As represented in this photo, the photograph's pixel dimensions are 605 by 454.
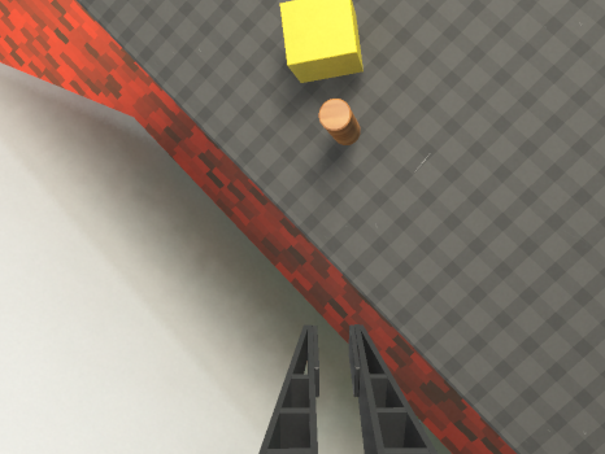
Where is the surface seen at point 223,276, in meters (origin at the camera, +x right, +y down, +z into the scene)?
(-0.122, 0.077, 0.863)

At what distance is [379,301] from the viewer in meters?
0.362

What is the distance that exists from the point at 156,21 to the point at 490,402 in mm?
341

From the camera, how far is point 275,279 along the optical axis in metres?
1.091

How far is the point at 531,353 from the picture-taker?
0.343 m

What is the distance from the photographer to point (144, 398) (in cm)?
46.6

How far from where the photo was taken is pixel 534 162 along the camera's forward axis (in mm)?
344

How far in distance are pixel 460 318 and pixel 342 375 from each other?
616 millimetres

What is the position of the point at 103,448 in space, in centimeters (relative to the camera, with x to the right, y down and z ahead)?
(-13.7, 15.3, 38.6)

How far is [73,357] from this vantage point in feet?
1.430

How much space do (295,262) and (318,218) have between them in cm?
79.2

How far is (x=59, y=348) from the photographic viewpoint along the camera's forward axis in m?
0.431

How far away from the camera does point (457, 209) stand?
1.157 ft
